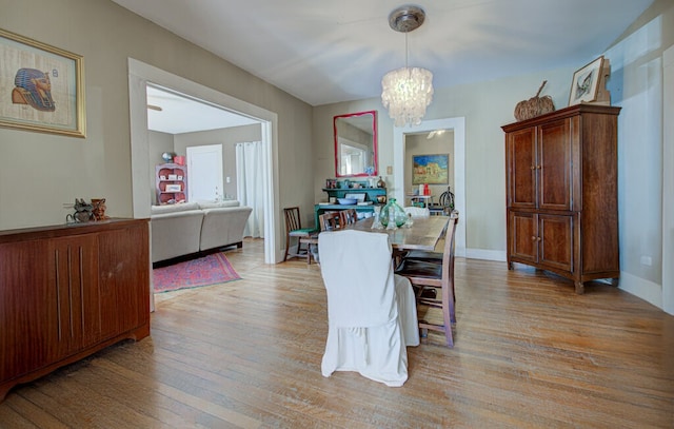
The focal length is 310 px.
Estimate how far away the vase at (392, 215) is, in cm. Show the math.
Opposite edges: (393, 198), (393, 227)
True size ~ 24.8 cm
Size in the image = 227 - 198 = 29 px
Distance from the camera = focal length * true size / size in the image = 310 * 24.8 / 29 = 265.1 cm
